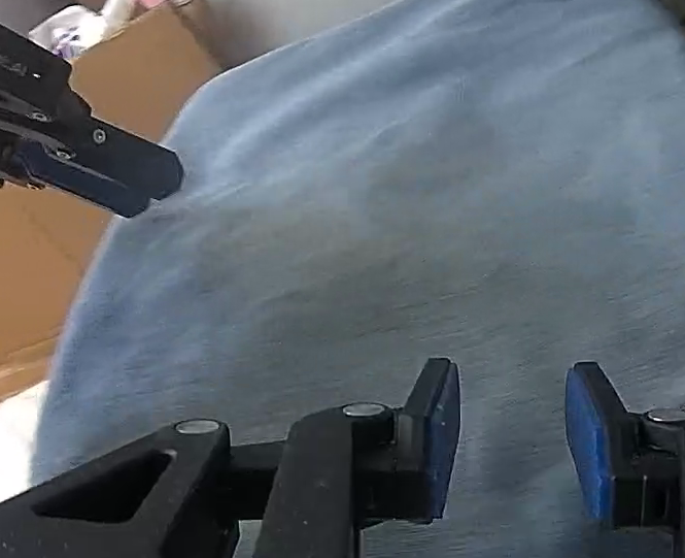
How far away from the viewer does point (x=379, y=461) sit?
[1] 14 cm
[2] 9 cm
[2] 9 cm
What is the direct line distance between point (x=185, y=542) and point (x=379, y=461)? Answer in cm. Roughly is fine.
3 cm
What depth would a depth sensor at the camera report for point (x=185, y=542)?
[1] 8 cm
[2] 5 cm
[1] 8 cm
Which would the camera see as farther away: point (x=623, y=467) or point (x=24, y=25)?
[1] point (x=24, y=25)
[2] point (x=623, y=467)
[1] point (x=24, y=25)
